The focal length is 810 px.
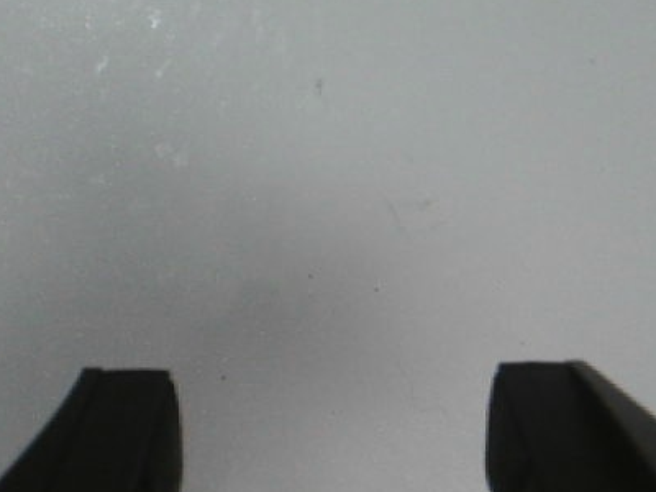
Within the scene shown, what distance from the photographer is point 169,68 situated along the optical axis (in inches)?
12.35

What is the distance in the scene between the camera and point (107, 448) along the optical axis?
0.306ft

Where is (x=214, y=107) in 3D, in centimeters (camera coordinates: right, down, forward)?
(-4.4, -5.4, 31.2)

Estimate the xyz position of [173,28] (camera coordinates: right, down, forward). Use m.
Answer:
(-0.062, -0.086, 0.317)

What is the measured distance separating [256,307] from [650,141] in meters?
0.166

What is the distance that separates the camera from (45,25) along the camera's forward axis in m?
0.314

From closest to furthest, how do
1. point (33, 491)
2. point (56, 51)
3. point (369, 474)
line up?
1. point (33, 491)
2. point (369, 474)
3. point (56, 51)

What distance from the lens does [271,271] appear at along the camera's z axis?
0.302m

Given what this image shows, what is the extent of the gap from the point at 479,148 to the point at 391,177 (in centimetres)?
3.7

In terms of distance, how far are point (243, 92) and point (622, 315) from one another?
6.55 inches

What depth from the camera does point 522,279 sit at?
305mm

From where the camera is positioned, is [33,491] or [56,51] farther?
[56,51]

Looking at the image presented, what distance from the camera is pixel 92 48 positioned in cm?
31.4

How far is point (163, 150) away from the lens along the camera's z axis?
1.010ft

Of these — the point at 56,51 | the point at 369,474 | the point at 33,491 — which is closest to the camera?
the point at 33,491

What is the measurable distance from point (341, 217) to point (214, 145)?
0.186 feet

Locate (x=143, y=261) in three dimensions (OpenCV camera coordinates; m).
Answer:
(-0.069, 0.006, 0.300)

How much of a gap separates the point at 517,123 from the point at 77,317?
0.598 ft

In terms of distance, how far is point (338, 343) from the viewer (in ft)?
0.979

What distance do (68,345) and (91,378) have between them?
0.651ft

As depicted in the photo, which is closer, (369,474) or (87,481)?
(87,481)

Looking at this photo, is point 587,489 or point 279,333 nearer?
point 587,489

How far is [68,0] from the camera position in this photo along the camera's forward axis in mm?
317
